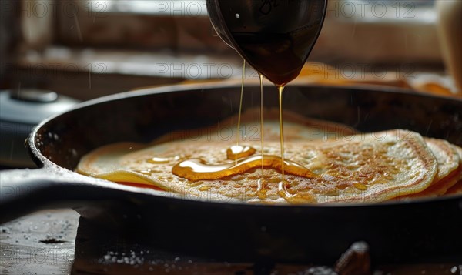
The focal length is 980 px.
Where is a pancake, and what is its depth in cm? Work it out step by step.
Position in the image: (252, 183)
Opposite edges: (77, 168), (434, 168)
Apparent size = 434 − 77 = 357 px
Actual size ≈ 19.8 cm
Distance from the camera = focal length × actual size / apparent size = 980 × 19.8 / 357 = 54.4 cm
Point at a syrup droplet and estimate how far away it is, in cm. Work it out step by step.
Position in the image: (239, 152)
Opposite edges: (226, 153), (256, 150)
Apparent size = √((256 − 226)² + (153 − 150)²) = 30 px
Actual size ≈ 1.7 cm
Distance from the camera = focal length × actual size / apparent size = 980 × 1.7 / 30 = 55.5 cm
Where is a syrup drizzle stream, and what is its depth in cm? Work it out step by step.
Position in the image: (261, 179)
Opposite edges: (261, 195), (262, 75)
Apparent size = √((262 − 261)² + (195 − 75)²) = 120 px
Actual size ≈ 6.2 cm
Distance from the camera = focal length × actual size / apparent size = 980 × 6.2 / 120 = 50.6 cm
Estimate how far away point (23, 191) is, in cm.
42.4
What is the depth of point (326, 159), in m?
0.553
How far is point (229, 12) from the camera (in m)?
0.484
